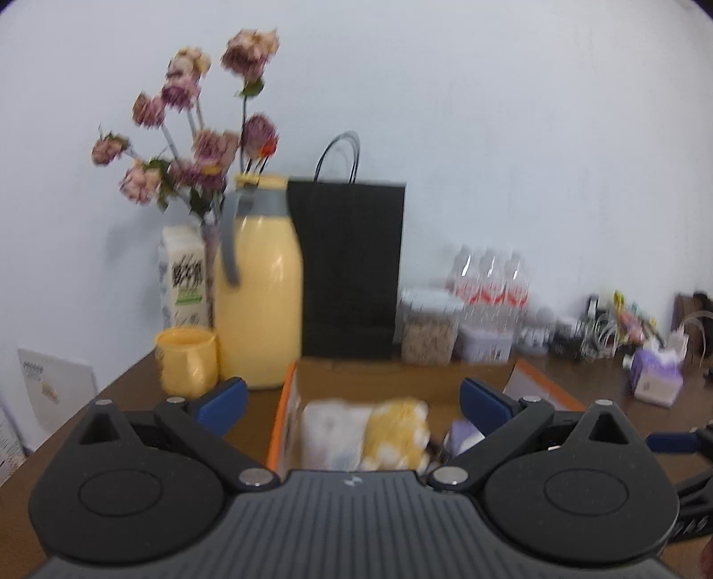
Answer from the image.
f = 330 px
Prompt: 0.4 meters: is pixel 554,196 farther than that from the camera?
Response: Yes.

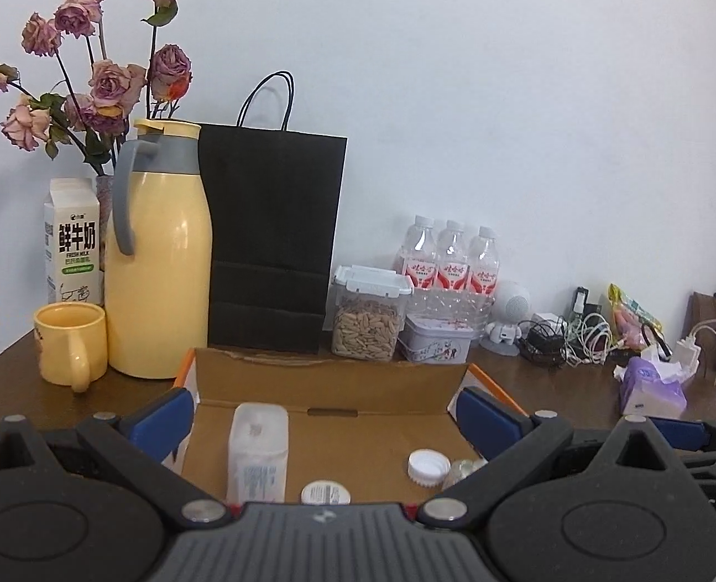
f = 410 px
Prompt: 0.3 meters: is pixel 364,157 farther than that from the camera?
Response: Yes.

